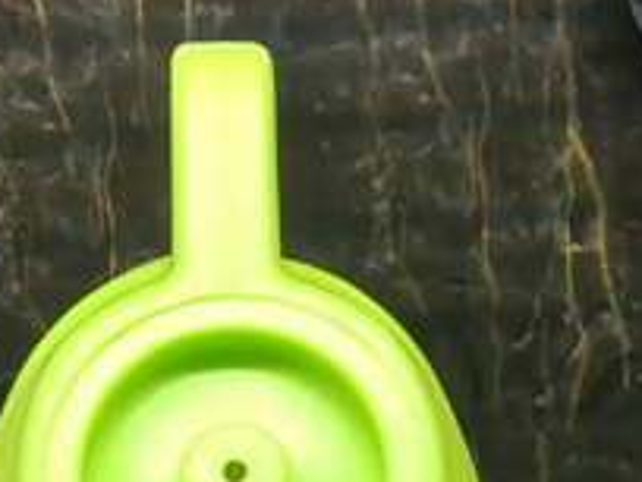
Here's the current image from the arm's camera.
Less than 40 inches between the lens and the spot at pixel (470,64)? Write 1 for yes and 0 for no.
1
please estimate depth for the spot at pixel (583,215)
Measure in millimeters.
The camera is 573 millimeters from the spot at pixel (583,215).
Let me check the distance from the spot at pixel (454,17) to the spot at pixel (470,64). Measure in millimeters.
It's about 20 millimeters.
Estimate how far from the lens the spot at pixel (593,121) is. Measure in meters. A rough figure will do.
The spot at pixel (593,121) sits about 0.58 meters away.
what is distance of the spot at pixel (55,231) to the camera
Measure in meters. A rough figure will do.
The spot at pixel (55,231) sits about 0.55 meters away.
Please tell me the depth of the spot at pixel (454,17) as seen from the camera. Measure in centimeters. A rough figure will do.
57 centimeters, roughly.
